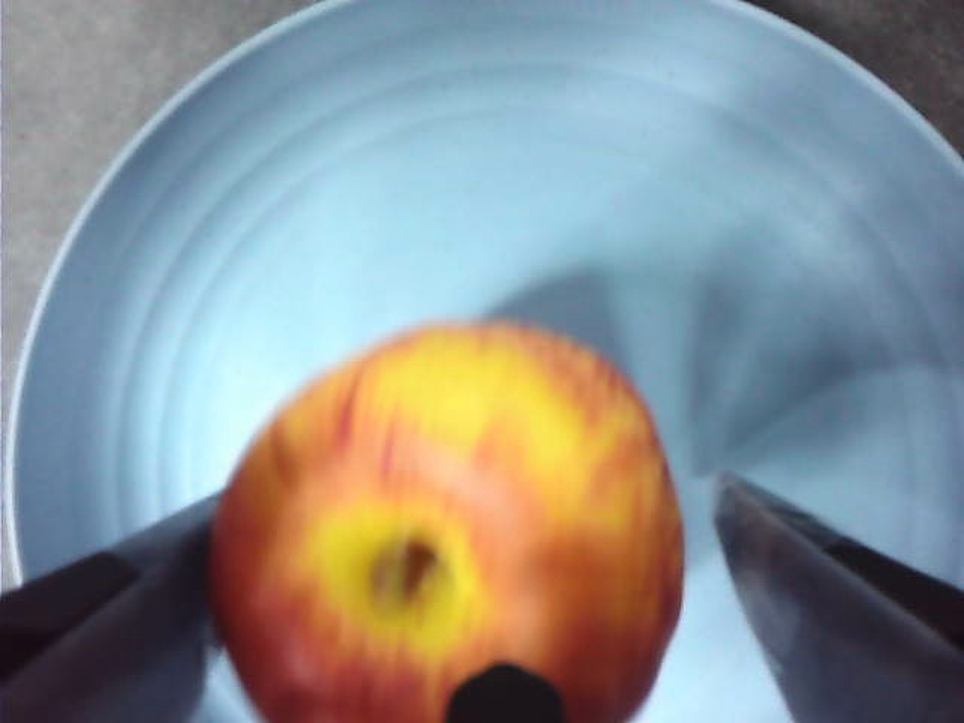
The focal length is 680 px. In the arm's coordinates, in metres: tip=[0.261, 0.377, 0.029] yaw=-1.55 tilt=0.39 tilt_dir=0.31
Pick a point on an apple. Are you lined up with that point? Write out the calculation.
Apple: at (451, 558)
Going straight down, the gripper lands at: (493, 490)
Gap right in the picture ≈ 0.001 m
Gap up in the picture ≈ 0.002 m
Picture right, in the arm's axes = (cos(yaw), sin(yaw)) = (cos(-1.55), sin(-1.55)) = (0.021, -1.000)
Picture up, in the arm's axes = (-sin(yaw), cos(yaw)) = (1.000, 0.021)
Move = gap right · picture right + gap up · picture up = 0.001 · (0.021, -1.000) + 0.002 · (1.000, 0.021) = (0.002, -0.001) m
New position = tip + move = (0.261, 0.377) + (0.002, -0.001) = (0.263, 0.376) m
Length of the move = √(0.002² + (-0.001)²) = 0.002 m
Lined up (within 0.02 m)? 0.002 < 0.02, so yes
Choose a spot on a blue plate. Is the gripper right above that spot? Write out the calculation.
Blue plate: at (451, 164)
Going straight down, the gripper lands at: (493, 490)
Gap right in the picture ≈ -0.011 m
Gap up in the picture ≈ 0.067 m
Picture right, in the arm's axes = (cos(yaw), sin(yaw)) = (cos(-1.55), sin(-1.55)) = (0.021, -1.000)
Picture up, in the arm's axes = (-sin(yaw), cos(yaw)) = (1.000, 0.021)
Move = gap right · picture right + gap up · picture up = -0.011 · (0.021, -1.000) + 0.067 · (1.000, 0.021) = (0.067, 0.012) m
New position = tip + move = (0.261, 0.377) + (0.067, 0.012) = (0.328, 0.389) m
Length of the move = √(0.067² + 0.012²) = 0.068 m
Lined up (within 0.02 m)? 0.068 ≥ 0.02, so no
